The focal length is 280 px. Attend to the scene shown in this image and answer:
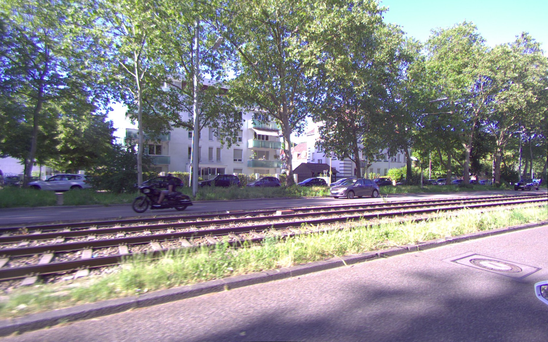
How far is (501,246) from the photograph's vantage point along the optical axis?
605 cm

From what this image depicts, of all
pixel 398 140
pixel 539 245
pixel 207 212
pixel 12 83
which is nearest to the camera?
pixel 539 245

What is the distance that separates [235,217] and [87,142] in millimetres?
27729

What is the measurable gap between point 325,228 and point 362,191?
541 inches

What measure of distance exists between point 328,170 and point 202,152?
20.3 metres

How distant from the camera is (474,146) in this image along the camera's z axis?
49.9 m

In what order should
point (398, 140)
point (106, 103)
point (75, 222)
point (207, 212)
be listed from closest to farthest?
point (75, 222)
point (207, 212)
point (106, 103)
point (398, 140)

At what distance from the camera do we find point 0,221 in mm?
9261

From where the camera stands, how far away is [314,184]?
27.8 meters

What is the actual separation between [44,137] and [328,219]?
3309cm

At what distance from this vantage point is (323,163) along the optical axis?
54.8 meters

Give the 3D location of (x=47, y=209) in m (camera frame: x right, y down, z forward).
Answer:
(-11.10, 1.70, 13.66)

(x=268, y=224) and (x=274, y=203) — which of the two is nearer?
(x=268, y=224)

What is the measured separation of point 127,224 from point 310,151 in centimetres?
5536

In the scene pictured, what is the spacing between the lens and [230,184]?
71.6 feet

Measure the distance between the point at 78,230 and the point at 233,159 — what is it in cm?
3432

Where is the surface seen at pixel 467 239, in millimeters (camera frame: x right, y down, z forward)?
(4489, 1507, 6598)

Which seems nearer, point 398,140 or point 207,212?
point 207,212

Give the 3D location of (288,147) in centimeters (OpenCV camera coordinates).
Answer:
(105, -203, 2314)

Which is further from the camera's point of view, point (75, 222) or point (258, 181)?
point (258, 181)

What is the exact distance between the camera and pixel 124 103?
22309 mm

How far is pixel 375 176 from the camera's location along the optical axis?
53046 millimetres

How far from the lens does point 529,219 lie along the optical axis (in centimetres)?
877
